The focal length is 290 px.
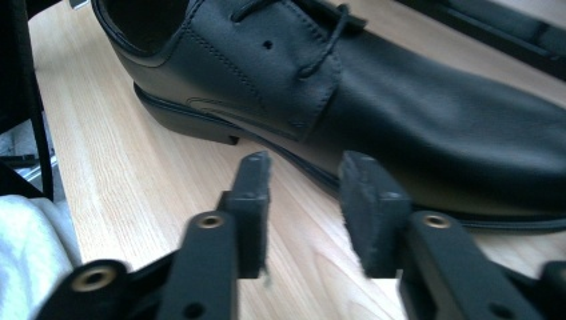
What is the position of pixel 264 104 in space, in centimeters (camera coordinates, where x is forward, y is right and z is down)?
(15.3, -0.9, -2.9)

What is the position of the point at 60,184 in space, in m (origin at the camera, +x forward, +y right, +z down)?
(0.235, -0.181, 0.020)

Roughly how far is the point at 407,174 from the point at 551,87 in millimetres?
138

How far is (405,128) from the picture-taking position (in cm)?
12.0

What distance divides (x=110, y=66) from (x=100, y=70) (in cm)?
1.0

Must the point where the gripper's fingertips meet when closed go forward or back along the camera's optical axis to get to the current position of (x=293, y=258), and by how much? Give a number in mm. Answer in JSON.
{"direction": "forward", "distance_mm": 53}

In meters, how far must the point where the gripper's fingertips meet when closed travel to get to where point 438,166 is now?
0.059

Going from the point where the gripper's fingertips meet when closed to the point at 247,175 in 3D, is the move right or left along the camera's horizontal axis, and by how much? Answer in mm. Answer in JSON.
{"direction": "left", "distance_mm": 19}

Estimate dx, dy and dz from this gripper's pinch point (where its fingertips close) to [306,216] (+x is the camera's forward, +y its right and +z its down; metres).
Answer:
(0.063, 0.006, 0.028)

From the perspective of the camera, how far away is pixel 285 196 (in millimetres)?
184

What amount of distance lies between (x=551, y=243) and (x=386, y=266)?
0.418ft

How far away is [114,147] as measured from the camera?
0.767 feet

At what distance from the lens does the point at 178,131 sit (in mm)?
224

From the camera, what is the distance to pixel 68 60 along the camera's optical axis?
0.307 m

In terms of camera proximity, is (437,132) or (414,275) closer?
(414,275)

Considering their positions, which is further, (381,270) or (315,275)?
(315,275)

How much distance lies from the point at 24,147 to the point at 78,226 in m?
1.272

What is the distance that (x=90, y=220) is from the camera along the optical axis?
205mm

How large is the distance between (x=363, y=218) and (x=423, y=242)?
2.0 cm

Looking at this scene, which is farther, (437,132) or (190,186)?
(190,186)

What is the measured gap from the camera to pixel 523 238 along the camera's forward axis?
148 millimetres

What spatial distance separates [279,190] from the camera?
0.614 feet

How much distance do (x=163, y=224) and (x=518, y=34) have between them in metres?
0.273

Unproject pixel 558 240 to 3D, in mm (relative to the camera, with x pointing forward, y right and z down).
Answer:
(144, 138, 41)

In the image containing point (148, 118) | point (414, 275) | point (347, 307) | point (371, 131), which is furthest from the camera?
point (148, 118)

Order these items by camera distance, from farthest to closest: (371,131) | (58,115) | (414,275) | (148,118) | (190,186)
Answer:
(58,115) > (148,118) > (190,186) > (371,131) > (414,275)

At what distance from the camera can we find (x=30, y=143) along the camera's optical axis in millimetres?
1135
